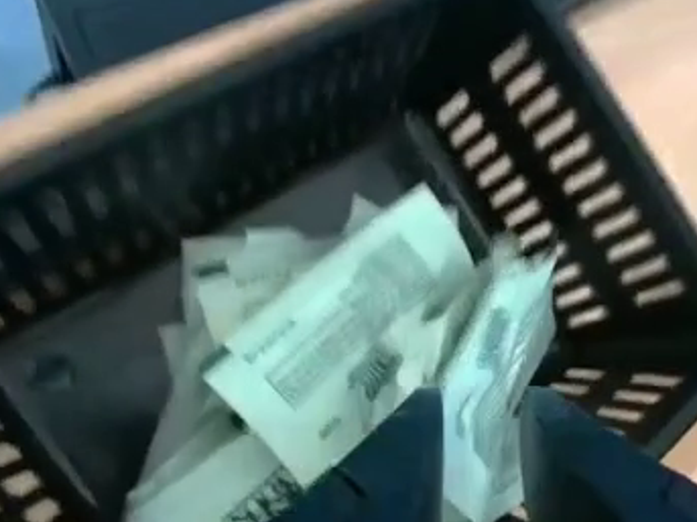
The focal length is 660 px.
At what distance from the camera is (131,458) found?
0.487 ft

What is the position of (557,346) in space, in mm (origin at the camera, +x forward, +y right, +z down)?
(184, 60, 25)

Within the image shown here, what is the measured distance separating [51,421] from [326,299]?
6.7 centimetres

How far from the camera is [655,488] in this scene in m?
0.07

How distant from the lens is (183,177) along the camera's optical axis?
0.14 meters

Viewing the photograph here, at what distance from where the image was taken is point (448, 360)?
0.13 metres

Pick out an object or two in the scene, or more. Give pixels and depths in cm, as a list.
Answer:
- upright sachet (480, 409): 12.6 cm

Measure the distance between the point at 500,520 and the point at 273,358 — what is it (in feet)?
0.19

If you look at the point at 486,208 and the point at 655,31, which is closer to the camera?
the point at 486,208

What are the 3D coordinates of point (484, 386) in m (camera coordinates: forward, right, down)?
(0.125, 0.027, 0.025)

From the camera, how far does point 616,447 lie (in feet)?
0.25

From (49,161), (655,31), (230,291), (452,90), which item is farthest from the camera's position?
(655,31)

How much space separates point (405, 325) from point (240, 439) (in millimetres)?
39

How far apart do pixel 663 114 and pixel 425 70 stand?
0.11 meters

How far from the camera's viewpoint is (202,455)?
0.13 meters

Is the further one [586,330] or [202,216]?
[586,330]

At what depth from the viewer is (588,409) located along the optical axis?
0.15m

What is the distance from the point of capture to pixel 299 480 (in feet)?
0.40
